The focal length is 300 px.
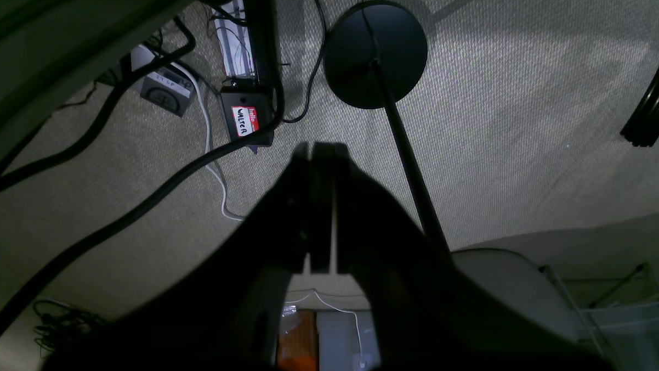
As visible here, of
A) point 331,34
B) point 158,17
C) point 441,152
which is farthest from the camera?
point 441,152

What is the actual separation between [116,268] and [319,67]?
1.045m

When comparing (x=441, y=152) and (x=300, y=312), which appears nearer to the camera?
(x=441, y=152)

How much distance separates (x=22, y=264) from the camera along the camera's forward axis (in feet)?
3.442

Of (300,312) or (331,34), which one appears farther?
(300,312)

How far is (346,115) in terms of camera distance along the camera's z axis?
0.716 meters

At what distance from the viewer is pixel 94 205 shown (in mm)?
871

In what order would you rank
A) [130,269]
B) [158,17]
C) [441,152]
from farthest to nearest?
[130,269] > [441,152] > [158,17]

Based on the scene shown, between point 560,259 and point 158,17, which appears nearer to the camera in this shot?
point 158,17

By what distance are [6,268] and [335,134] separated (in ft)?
4.283

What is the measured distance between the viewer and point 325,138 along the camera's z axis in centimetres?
75.3

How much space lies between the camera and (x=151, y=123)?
2.301ft

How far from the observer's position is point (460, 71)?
65.7 cm

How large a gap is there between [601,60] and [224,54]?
2.593ft

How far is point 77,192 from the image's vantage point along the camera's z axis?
83.6cm

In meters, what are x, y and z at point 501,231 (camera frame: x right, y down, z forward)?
(0.593, 0.159, 1.038)

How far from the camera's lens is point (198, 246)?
3.349ft

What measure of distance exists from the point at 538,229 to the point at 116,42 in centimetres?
123.6

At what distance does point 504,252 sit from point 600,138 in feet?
1.697

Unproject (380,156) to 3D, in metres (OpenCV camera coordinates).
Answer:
(0.134, -0.077, 0.799)

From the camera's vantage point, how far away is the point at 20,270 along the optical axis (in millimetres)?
1074

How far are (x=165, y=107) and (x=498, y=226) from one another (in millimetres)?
1045

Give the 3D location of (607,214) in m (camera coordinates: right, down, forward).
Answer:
(0.940, 0.098, 1.012)
